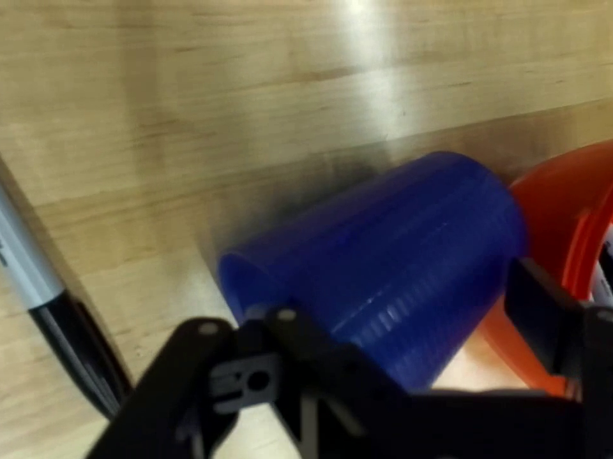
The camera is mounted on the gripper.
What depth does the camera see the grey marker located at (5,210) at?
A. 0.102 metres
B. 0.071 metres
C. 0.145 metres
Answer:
C.
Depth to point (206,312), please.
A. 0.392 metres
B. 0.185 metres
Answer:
B.
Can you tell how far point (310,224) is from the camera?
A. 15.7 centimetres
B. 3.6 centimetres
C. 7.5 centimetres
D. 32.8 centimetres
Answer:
A.
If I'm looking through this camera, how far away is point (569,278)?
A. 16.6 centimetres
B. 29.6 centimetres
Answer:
A.
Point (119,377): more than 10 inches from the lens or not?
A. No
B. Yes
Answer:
A.
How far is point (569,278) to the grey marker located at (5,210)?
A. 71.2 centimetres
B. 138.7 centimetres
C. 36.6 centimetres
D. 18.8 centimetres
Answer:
D.
